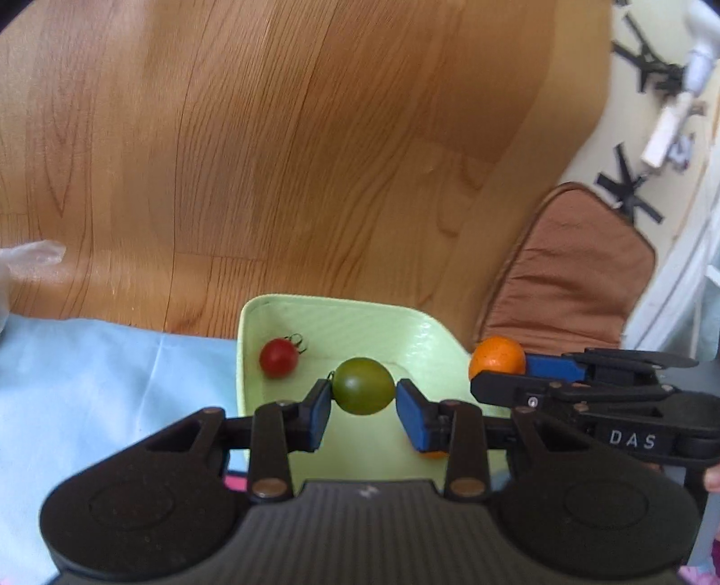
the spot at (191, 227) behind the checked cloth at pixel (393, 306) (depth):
Can't see any checked cloth
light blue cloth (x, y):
(112, 373)
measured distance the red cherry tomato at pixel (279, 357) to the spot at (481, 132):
244 millimetres
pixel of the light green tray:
(405, 324)
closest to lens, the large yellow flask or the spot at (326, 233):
Not in the image
